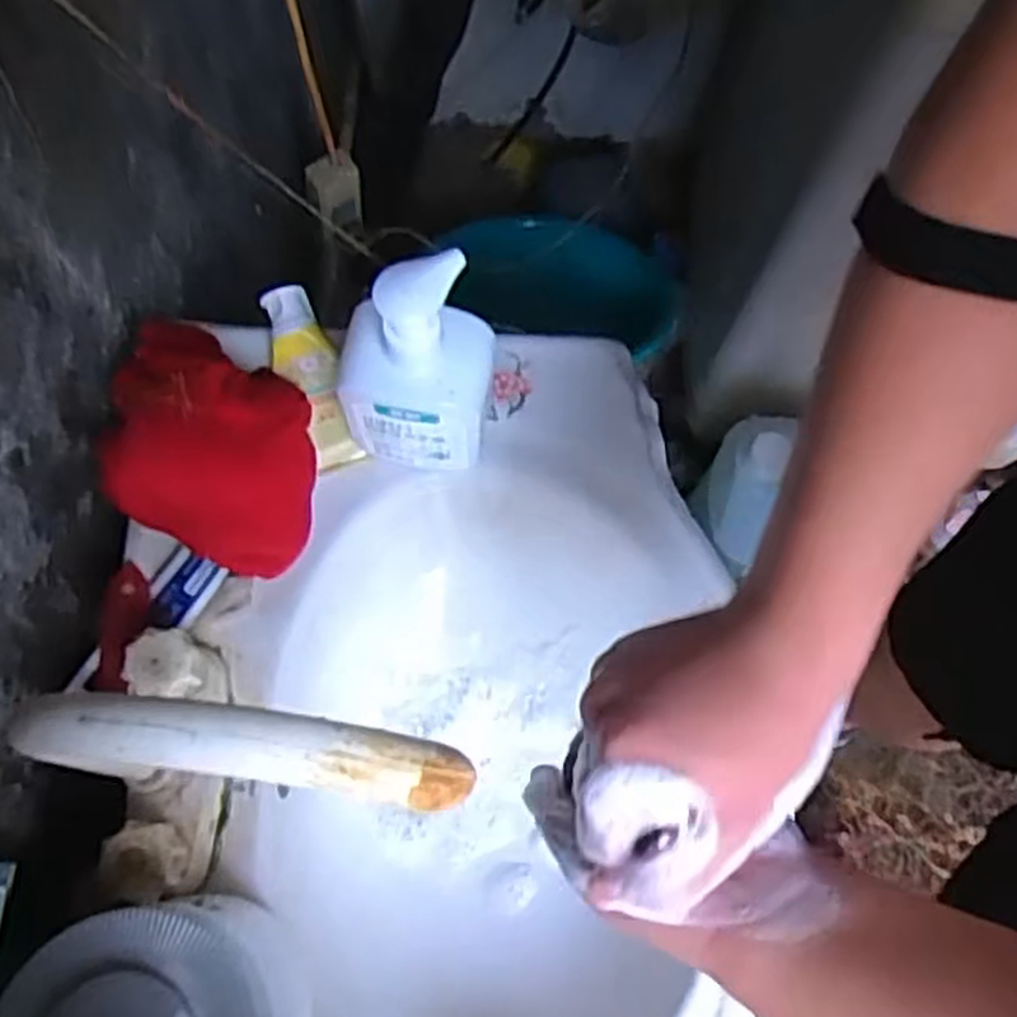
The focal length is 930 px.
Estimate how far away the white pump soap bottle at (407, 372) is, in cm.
52.2
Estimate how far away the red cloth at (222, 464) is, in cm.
56.7
